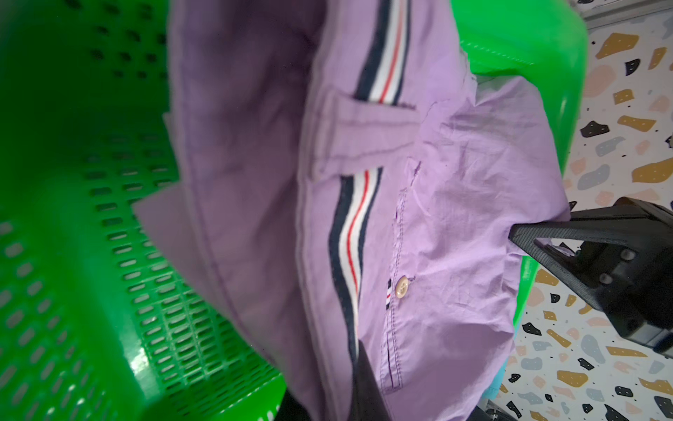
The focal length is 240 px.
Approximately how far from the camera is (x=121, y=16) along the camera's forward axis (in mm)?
89

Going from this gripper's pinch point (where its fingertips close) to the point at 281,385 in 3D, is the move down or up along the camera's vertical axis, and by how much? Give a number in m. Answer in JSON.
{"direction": "down", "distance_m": 0.078}

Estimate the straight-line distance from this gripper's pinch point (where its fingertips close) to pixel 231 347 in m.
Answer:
0.098

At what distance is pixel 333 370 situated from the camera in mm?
65

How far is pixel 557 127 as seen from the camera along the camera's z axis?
7.50 inches

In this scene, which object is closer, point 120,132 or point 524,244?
point 120,132

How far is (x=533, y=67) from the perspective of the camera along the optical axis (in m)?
0.174

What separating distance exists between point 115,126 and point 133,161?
0.014 m

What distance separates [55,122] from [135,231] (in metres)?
0.047

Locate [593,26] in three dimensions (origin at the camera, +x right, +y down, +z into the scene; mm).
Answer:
(529, -361, 479)

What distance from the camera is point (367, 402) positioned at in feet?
0.202

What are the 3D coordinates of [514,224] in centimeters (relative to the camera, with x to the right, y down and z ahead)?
(13.9, 0.6, 17.9)

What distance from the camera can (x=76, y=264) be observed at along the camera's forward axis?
103 mm

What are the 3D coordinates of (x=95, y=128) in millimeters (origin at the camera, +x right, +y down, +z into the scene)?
(-97, -33, 96)

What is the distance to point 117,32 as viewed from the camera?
0.296ft

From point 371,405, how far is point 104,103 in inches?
5.48

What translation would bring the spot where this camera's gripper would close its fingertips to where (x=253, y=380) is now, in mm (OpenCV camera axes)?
(-60, 65, 82)

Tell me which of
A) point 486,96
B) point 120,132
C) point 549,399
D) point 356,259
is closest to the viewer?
point 356,259

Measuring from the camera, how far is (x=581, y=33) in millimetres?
153

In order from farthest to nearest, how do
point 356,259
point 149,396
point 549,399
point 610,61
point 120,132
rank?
1. point 549,399
2. point 610,61
3. point 149,396
4. point 120,132
5. point 356,259

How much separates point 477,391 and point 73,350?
0.809 feet

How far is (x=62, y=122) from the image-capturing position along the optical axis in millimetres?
91

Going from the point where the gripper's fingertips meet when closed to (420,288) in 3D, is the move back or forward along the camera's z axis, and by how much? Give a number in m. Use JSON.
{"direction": "forward", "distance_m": 0.072}

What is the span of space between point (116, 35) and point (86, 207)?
6.6cm

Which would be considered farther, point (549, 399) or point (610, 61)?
point (549, 399)

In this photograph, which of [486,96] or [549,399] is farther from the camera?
[549,399]

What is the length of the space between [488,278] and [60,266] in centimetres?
25.8
